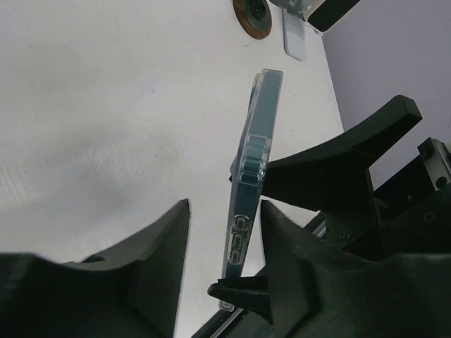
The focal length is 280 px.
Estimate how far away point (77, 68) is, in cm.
27.4
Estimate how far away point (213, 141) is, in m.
0.389
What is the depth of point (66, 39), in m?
0.269
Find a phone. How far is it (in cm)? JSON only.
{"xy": [252, 176], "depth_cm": 11.5}
